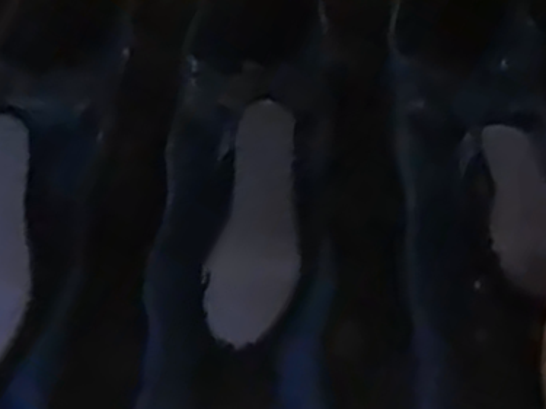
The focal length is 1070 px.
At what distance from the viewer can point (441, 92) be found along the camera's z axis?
3.225 feet

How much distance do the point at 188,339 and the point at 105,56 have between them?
14.07 inches

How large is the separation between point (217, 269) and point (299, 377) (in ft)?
0.328

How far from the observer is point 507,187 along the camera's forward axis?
811 millimetres

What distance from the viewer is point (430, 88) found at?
0.989 metres

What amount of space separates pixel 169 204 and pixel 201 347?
6.00 inches

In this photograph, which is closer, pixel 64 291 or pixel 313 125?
pixel 64 291

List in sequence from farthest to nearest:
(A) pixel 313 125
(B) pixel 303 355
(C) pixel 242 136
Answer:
(A) pixel 313 125
(C) pixel 242 136
(B) pixel 303 355

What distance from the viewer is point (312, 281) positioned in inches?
32.10

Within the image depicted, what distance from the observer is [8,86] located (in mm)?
1003

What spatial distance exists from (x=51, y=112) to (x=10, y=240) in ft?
0.619

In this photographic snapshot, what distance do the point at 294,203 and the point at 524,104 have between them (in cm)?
24.9

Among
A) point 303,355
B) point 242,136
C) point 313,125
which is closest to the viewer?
point 303,355

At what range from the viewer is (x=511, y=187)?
81.2 centimetres

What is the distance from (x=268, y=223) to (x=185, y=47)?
12.10 inches

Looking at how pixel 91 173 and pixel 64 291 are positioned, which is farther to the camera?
pixel 91 173

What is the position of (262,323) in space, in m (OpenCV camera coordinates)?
(-0.008, 0.088, 0.789)

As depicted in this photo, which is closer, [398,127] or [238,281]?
[238,281]

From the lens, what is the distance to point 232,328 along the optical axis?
0.782 metres

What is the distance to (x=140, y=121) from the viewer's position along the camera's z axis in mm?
1067

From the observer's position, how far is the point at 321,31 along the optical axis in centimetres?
102.7

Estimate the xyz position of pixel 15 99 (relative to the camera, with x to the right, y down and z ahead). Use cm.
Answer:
(-23.6, -9.6, 98.2)

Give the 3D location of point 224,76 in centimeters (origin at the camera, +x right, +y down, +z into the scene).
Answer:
(-4.5, -12.0, 101.0)
